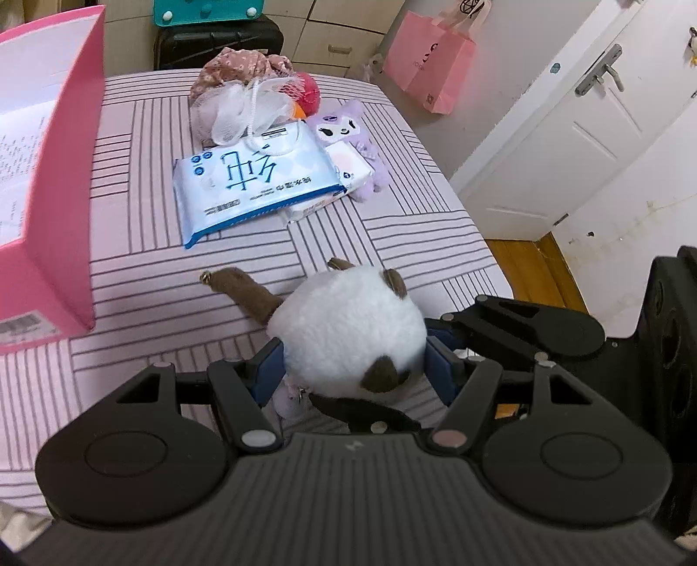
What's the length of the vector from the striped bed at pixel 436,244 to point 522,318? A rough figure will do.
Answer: 16 centimeters
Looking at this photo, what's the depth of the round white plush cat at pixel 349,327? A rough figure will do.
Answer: 13 centimeters
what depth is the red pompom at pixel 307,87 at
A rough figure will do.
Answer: 31 centimeters
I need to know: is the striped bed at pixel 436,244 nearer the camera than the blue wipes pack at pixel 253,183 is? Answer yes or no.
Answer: No
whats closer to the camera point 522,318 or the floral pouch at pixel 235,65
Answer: Point 522,318
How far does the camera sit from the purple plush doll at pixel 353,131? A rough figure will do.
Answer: 29 centimeters
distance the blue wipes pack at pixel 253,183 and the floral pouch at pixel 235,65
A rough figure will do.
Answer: 13 centimeters
